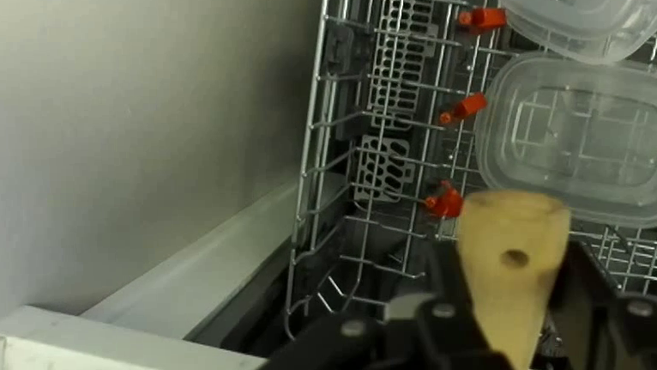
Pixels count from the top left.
- Does the gap between the lens and the spot at pixel (163, 317) exceed 0.7 meters?
- No
- Give the 3D distance separating the spot at pixel (115, 4) and the spot at pixel (594, 244). Measure in meters.
- Approximately 0.522 meters
- What's the range from the camera to the spot at pixel (186, 166) (meters)?
- Approximately 0.611 meters
- What's the spatial distance between the spot at pixel (268, 256) and the spot at pixel (163, 317) (meters)?
- Approximately 0.156 meters
- farther from camera: the spot at pixel (268, 256) than the spot at pixel (115, 4)?
- Yes
